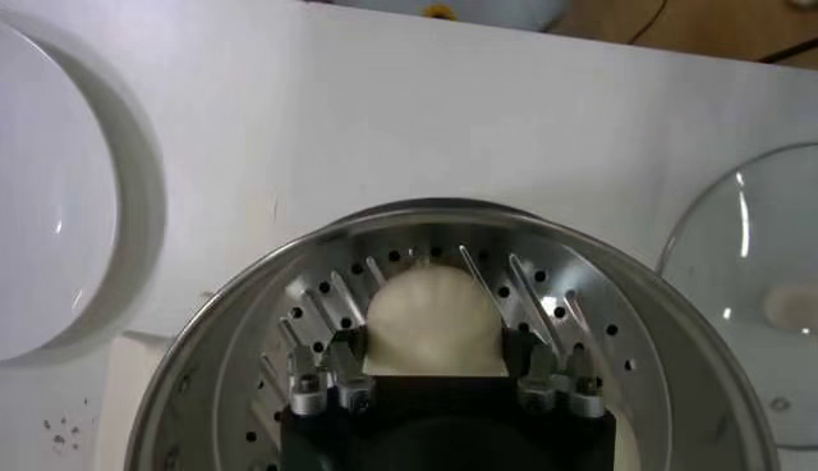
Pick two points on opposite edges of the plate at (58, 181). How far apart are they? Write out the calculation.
Physical span: about 23.9 cm
Opposite edges: (58, 67), (58, 334)
Span in pixels = 334 - 67 = 267 px
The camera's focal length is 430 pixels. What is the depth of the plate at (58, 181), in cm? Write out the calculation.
Distance from the camera = focal length * physical span / span in pixels = 430 * 23.9 / 267 = 38.5 cm
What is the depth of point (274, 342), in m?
0.256
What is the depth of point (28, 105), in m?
0.378
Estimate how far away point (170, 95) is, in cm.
38.3
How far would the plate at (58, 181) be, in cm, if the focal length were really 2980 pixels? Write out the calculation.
Distance from the camera = focal length * physical span / span in pixels = 2980 * 23.9 / 267 = 266.7 cm
